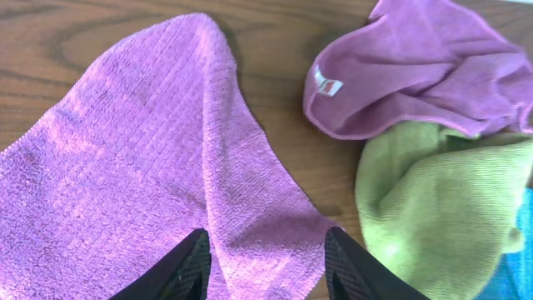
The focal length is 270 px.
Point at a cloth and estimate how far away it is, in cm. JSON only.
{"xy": [441, 182], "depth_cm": 23.5}
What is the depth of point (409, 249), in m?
0.231
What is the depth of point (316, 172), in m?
0.261
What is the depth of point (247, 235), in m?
0.226
